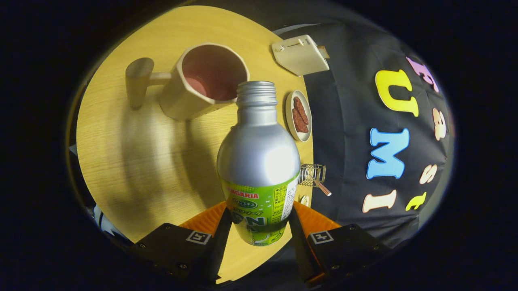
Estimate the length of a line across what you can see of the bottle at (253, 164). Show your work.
Real span ≈ 5.8 cm
Edges: (219, 175), (298, 151)
Span in the image = √((298 − 219)² + (175 − 151)²) = 83 px
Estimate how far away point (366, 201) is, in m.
0.579
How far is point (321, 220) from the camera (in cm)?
9.4
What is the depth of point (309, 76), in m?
0.637
